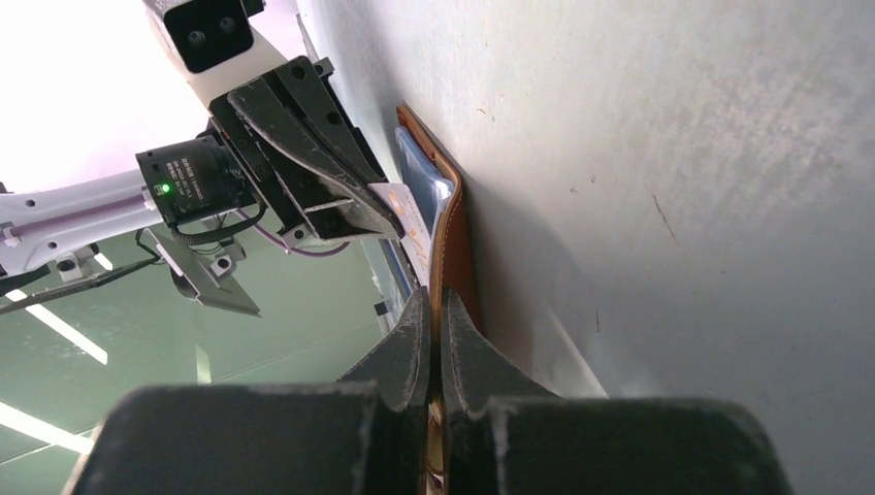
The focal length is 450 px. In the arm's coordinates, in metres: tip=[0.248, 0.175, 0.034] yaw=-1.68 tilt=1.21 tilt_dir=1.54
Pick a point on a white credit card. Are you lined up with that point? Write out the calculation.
White credit card: pixel (396, 195)
Where the gripper would land, going straight down: (512, 272)
Gap right in the image ≈ -0.073 m
Gap up in the image ≈ -0.029 m, ignoring height (the point only appears above the landing spot because of the viewpoint)
Image right, in the arm's axes = (cos(yaw), sin(yaw)) = (cos(-1.68), sin(-1.68)) = (-0.109, -0.994)
Image up, in the arm's axes = (-sin(yaw), cos(yaw)) = (0.994, -0.109)
Move = gap right × image right + gap up × image up = -0.073 × (-0.109, -0.994) + (-0.029) × (0.994, -0.109) = (-0.021, 0.076) m
Target = tip + move = (0.248, 0.175) + (-0.021, 0.076) = (0.227, 0.251) m
Distance to move = √((-0.021)² + 0.076²) = 0.079 m
Lined up (within 0.02 m)? 0.079 ≥ 0.02, so no
